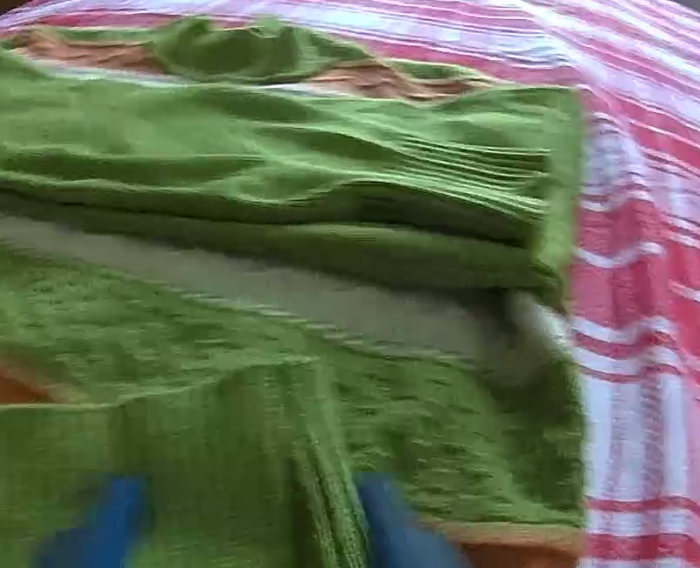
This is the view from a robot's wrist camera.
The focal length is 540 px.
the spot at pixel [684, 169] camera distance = 11.1 inches
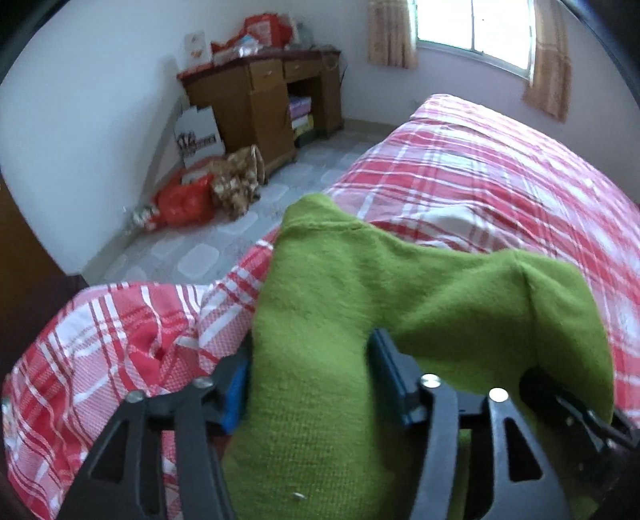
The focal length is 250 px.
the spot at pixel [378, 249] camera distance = 4.9 inches
